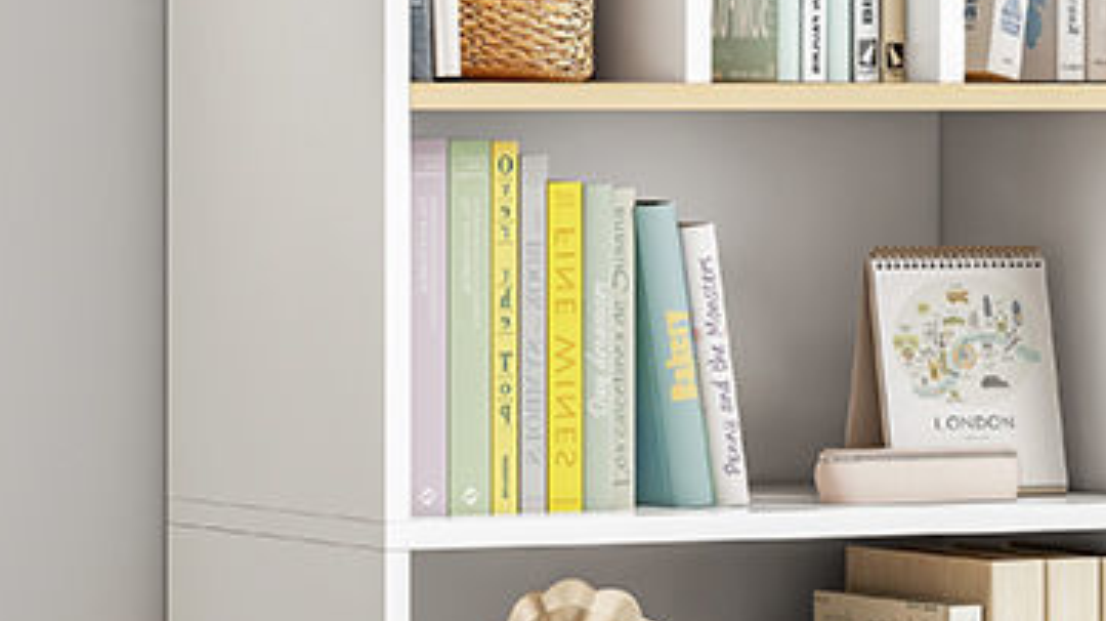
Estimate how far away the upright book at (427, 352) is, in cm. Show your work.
Edges: (427, 140), (427, 517)
Actual size ≈ 28.7 cm
Size in pixels = 517 - 140 = 377 px
Focal length ≈ 7170 px
Depth = focal length · actual size / size in pixels = 7170 · 28.7 / 377 = 545.8 cm
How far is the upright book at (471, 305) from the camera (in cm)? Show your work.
Edges: (468, 140), (466, 515)
Actual size ≈ 28.7 cm
Size in pixels = √((468 - 466)² + (515 - 140)²) = 375 px
Depth = focal length · actual size / size in pixels = 7170 · 28.7 / 375 = 548.7 cm
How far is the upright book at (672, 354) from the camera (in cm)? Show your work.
Edges: (668, 203), (674, 508)
Actual size ≈ 24.2 cm
Size in pixels = √((674 - 668)² + (508 - 203)²) = 305 px
Depth = focal length · actual size / size in pixels = 7170 · 24.2 / 305 = 568.9 cm
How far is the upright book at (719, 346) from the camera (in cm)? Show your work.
Edges: (698, 222), (733, 506)
Actual size ≈ 22.9 cm
Size in pixels = √((733 - 698)² + (506 - 222)²) = 286 px
Depth = focal length · actual size / size in pixels = 7170 · 22.9 / 286 = 574.1 cm
